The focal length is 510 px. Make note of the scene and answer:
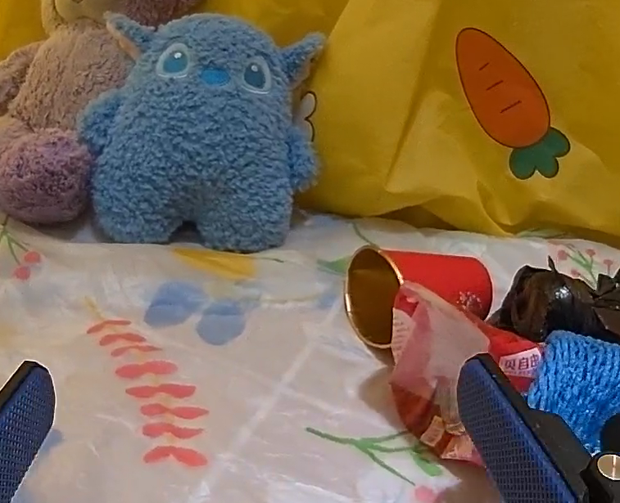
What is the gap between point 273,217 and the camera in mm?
400

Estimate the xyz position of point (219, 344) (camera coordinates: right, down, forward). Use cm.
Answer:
(-5.3, 5.6, 29.0)

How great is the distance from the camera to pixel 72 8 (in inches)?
16.99

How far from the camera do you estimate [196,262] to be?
35.1cm

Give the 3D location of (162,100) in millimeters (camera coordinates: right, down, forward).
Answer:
(-112, -116, 359)

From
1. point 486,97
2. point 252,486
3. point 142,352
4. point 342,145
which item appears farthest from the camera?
point 486,97

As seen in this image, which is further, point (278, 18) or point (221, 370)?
point (278, 18)

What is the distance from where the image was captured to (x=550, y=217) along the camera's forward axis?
0.473m

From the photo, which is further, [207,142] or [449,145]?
[449,145]

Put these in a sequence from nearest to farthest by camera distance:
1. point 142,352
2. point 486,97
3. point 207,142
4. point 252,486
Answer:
point 252,486 < point 142,352 < point 207,142 < point 486,97

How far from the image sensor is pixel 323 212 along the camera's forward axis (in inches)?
18.62

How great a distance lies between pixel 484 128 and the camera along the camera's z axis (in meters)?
0.469

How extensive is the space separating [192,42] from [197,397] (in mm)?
274

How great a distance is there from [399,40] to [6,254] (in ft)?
1.087

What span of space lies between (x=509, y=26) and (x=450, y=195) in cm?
18.0

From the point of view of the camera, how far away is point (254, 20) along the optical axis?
44.3 centimetres

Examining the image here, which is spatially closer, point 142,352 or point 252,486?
point 252,486

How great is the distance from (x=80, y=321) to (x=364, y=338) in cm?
18.0

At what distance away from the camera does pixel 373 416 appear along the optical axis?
10.13 inches

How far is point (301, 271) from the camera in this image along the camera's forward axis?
0.369 m

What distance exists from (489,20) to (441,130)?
0.125 meters

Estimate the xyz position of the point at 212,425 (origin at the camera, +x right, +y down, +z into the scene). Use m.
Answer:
(-0.046, 0.086, 0.232)

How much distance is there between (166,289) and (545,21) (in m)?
0.420
